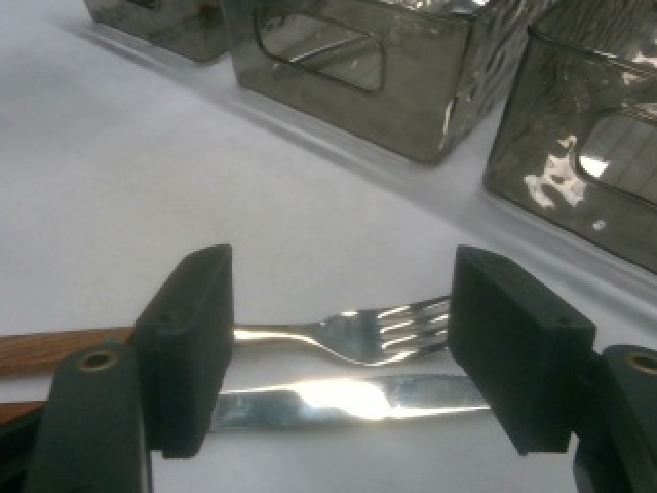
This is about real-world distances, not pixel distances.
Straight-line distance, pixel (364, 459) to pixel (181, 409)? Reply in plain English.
The actual distance between pixel (364, 459) and pixel (181, 409) is close to 98 mm.

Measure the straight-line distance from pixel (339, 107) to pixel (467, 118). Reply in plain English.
The estimated distance from pixel (467, 118) to pixel (339, 107) is 67 mm.

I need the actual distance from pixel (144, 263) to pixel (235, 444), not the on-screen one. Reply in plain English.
From pixel (144, 263) to pixel (235, 444) it is 94 mm.

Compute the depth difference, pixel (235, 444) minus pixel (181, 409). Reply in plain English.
From the camera, pixel (235, 444) is more distant than pixel (181, 409) by 82 mm.

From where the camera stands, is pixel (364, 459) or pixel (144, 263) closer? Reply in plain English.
In the comparison between pixel (364, 459) and pixel (144, 263), the closer to the camera is pixel (364, 459).

